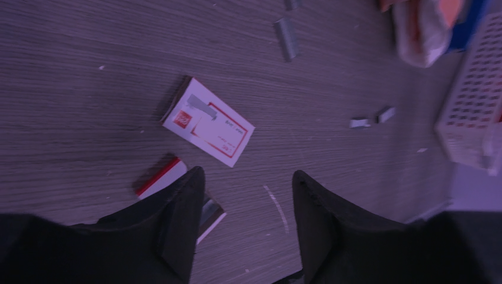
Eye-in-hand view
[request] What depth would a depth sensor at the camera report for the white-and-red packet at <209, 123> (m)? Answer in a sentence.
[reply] The distance between the camera and the white-and-red packet at <209, 123> comes out to 0.187 meters.
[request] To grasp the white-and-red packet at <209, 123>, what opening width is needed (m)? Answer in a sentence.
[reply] The white-and-red packet at <209, 123> measures 0.038 meters across.
